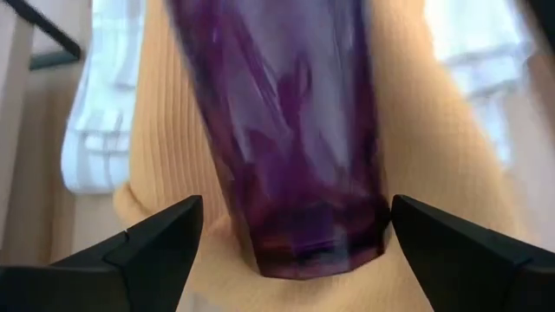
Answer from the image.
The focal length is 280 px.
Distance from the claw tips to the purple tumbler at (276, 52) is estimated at six centimetres.
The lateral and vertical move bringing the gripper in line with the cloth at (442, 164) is six centimetres right and one centimetre up.
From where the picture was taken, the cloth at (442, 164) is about eleven centimetres away.
